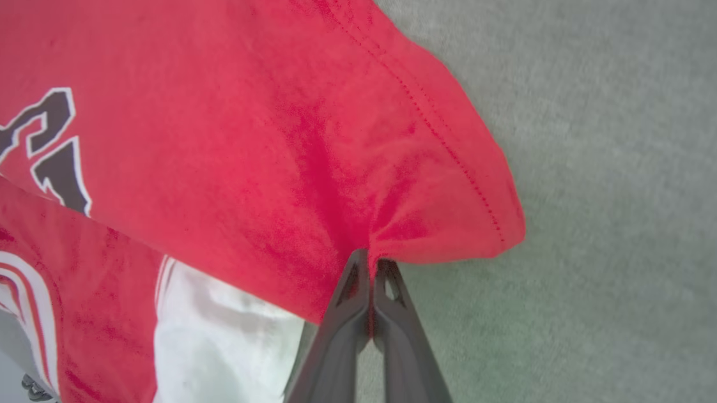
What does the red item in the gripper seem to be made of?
Soft fabric
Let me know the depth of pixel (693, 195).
4.5 inches
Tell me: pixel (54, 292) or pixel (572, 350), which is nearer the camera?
pixel (572, 350)
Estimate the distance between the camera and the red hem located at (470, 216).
4.8 inches
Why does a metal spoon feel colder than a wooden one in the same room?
Metal conducts heat away from your hand faster than wood does.
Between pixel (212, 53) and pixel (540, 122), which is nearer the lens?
pixel (540, 122)
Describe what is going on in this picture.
A dark gripper is pinching the edge of a red garment that has a dark graphic outlined in white. Another piece of red and white fabric is at the lower left. A plain greyish surface fills the right side.
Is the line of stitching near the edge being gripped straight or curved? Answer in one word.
Curved
